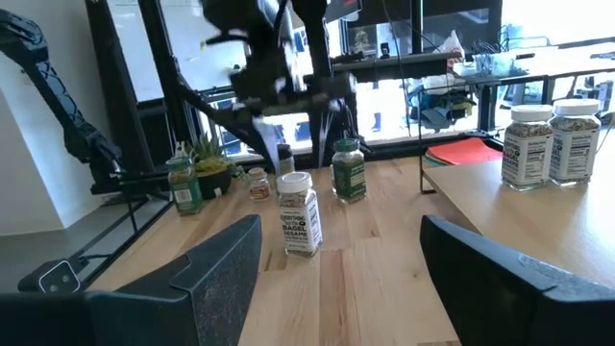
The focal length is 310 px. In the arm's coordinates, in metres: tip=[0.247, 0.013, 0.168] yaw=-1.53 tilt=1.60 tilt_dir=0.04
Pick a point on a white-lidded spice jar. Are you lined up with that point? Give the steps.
White-lidded spice jar: at (300, 214)
Spot straight below the gripper: below the picture
Error right in the picture: about -0.042 m
Error up in the picture: about 0.262 m
Picture right, in the arm's axes = (cos(yaw), sin(yaw)) = (cos(-1.53), sin(-1.53)) = (0.041, -0.999)
Picture up, in the arm's axes = (-sin(yaw), cos(yaw)) = (0.999, 0.041)
Move = error right * picture right + error up * picture up = -0.042 * (0.041, -0.999) + 0.262 * (0.999, 0.041) = (0.260, 0.053) m
New position = tip + move = (0.247, 0.013) + (0.260, 0.053) = (0.507, 0.066) m
Length of the move = sqrt(0.260^2 + 0.053^2) = 0.265 m
Lined up (within 0.02 m)? 0.265 >= 0.02, so no
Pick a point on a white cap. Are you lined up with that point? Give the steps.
White cap: at (293, 182)
Spot straight below the gripper: below the picture
Error right in the picture: about -0.045 m
Error up in the picture: about 0.267 m
Picture right, in the arm's axes = (cos(yaw), sin(yaw)) = (cos(-1.53), sin(-1.53)) = (0.041, -0.999)
Picture up, in the arm's axes = (-sin(yaw), cos(yaw)) = (0.999, 0.041)
Move = error right * picture right + error up * picture up = -0.045 * (0.041, -0.999) + 0.267 * (0.999, 0.041) = (0.265, 0.056) m
New position = tip + move = (0.247, 0.013) + (0.265, 0.056) = (0.512, 0.069) m
Length of the move = sqrt(0.265^2 + 0.056^2) = 0.271 m
Lined up (within 0.02 m)? 0.271 >= 0.02, so no
